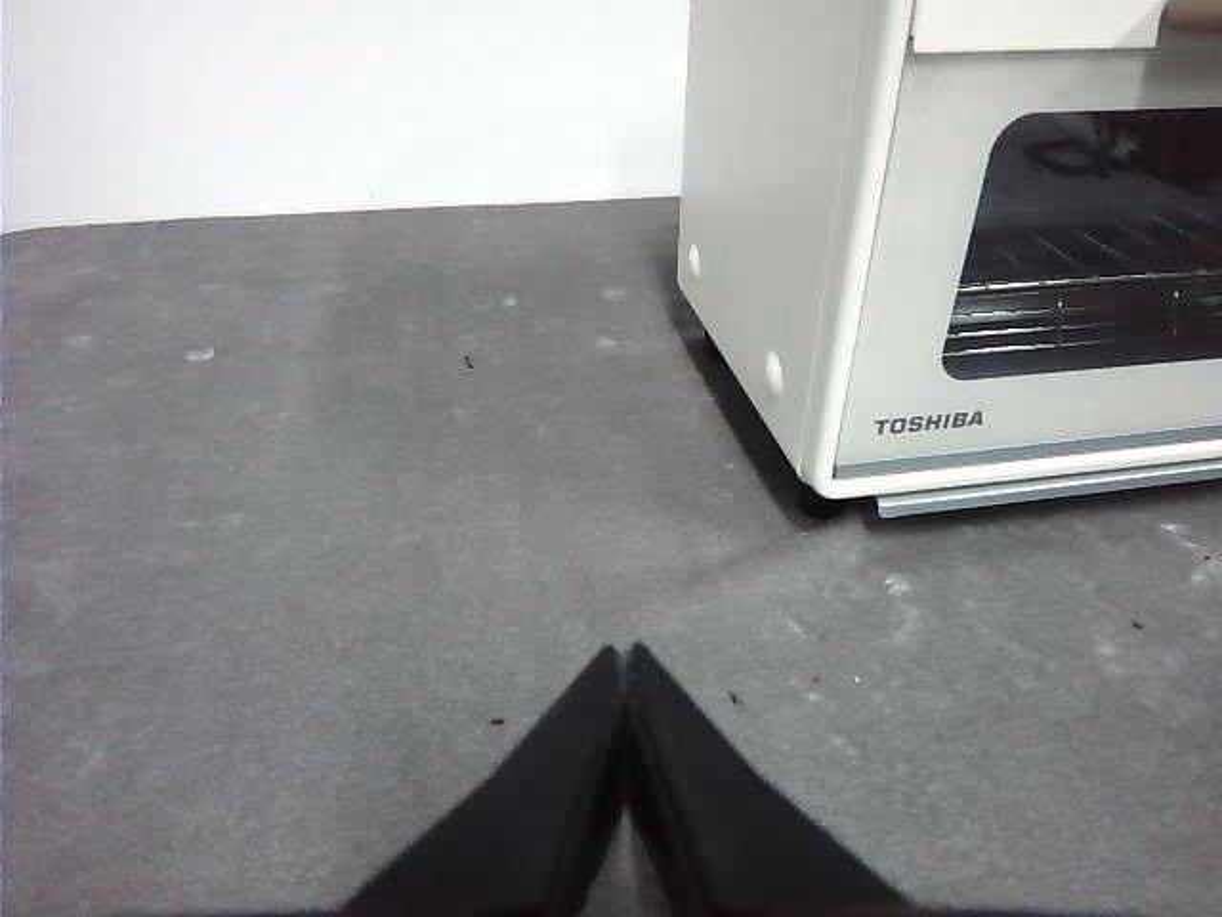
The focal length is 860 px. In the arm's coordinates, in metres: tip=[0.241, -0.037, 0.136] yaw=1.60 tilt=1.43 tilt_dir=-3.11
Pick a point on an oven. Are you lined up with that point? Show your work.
Oven: pixel (804, 251)
Where the gripper would land, going straight down: below the picture
Error right in the picture ≈ 0.061 m
Error up in the picture ≈ 0.200 m
Picture right, in the arm's axes = (cos(yaw), sin(yaw)) = (cos(1.60), sin(1.60)) = (-0.029, 1.000)
Picture up, in the arm's axes = (-sin(yaw), cos(yaw)) = (-1.000, -0.029)
Move = error right × picture right + error up × picture up = 0.061 × (-0.029, 1.000) + 0.200 × (-1.000, -0.029) = (-0.202, 0.055) m
New position = tip + move = (0.241, -0.037) + (-0.202, 0.055) = (0.039, 0.018) m
Distance to move = √((-0.202)² + 0.055²) = 0.209 m
Lined up (within 0.02 m)? 0.209 ≥ 0.02, so no
